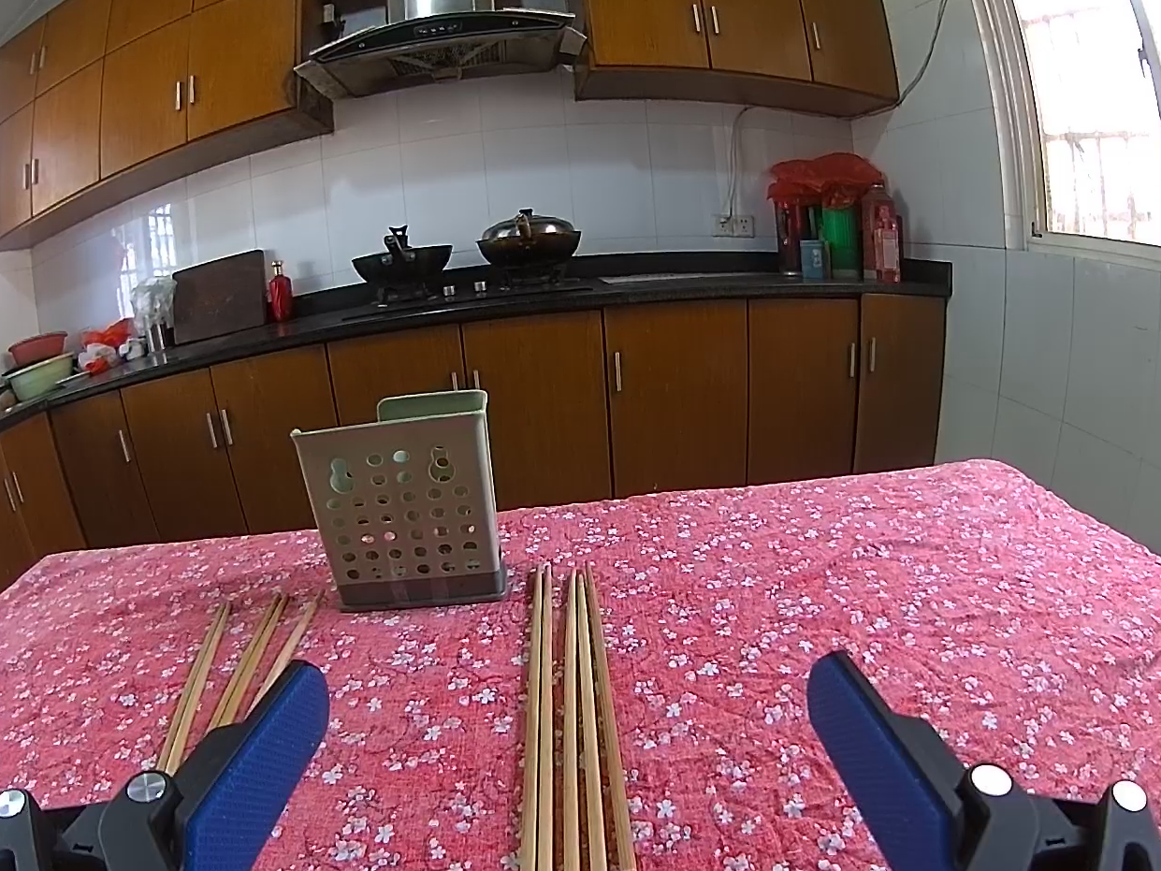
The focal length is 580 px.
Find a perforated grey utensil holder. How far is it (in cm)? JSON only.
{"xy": [401, 489], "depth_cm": 37.5}
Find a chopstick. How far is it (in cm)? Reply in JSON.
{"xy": [594, 607], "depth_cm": 39.4}
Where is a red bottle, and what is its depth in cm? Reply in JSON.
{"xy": [282, 303], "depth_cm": 180.7}
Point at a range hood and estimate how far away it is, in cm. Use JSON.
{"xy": [442, 33], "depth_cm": 124.3}
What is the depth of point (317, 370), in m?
1.456
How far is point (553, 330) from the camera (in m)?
1.491
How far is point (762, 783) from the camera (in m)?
0.240
